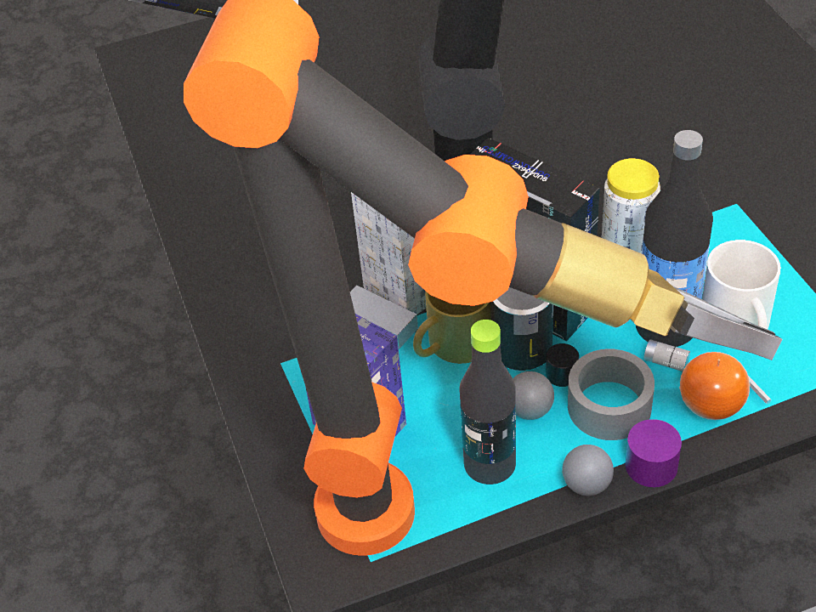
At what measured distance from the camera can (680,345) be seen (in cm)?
159.9

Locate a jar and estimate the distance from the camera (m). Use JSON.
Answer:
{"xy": [628, 201], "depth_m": 1.604}

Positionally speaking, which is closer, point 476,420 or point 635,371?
point 476,420

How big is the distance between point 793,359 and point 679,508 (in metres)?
0.663

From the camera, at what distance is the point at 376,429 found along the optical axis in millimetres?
1326

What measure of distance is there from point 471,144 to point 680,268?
34.6 centimetres

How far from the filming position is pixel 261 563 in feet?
7.081

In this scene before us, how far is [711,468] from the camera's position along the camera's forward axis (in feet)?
4.840

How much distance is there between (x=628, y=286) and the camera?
1.065m

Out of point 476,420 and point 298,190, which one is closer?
point 298,190

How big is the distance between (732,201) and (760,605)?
0.684 meters

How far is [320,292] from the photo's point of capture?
3.795 feet

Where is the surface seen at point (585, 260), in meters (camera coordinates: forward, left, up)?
(1.056, -0.144, 0.037)

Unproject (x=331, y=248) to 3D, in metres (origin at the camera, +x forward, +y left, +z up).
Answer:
(1.139, 0.066, 0.050)

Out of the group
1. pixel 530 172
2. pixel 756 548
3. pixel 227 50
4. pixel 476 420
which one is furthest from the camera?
pixel 756 548

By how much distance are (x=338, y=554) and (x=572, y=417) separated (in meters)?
0.319

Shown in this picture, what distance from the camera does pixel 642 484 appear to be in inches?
57.70

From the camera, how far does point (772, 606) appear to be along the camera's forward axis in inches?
80.52
